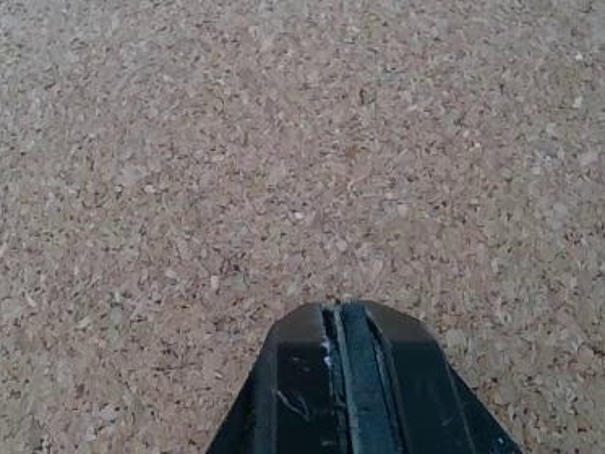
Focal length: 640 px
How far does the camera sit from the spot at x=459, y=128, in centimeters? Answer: 12.7 centimeters.
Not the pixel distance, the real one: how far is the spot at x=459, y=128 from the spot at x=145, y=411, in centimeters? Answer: 7.9 centimeters.
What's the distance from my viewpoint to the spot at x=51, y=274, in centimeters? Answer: 11.6 centimeters.
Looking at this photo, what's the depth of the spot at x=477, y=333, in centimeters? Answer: 10.5 centimeters.
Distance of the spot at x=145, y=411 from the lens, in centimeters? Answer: 10.2 centimeters.
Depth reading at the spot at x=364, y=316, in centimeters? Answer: 9.1 centimeters.
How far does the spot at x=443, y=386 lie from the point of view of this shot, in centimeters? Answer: 7.3 centimeters.
